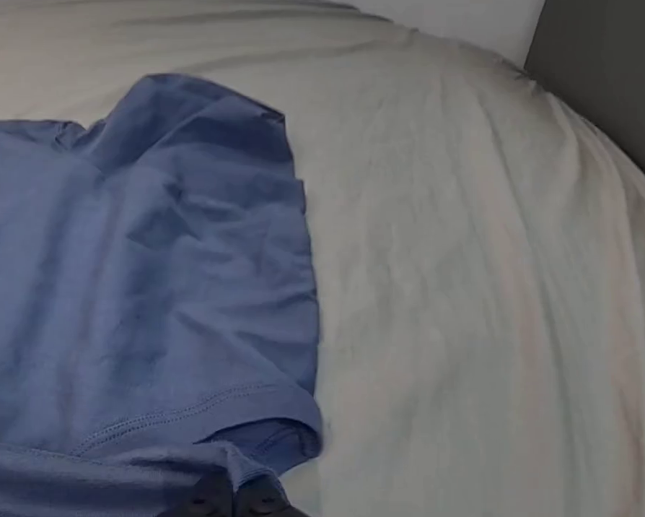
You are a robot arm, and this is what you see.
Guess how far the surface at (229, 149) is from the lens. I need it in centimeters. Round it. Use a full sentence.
The depth of the surface at (229, 149) is 30 centimeters.
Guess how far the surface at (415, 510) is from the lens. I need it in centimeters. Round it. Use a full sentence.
The depth of the surface at (415, 510) is 16 centimeters.
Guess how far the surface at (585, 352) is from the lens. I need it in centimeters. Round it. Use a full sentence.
The depth of the surface at (585, 352) is 26 centimeters.
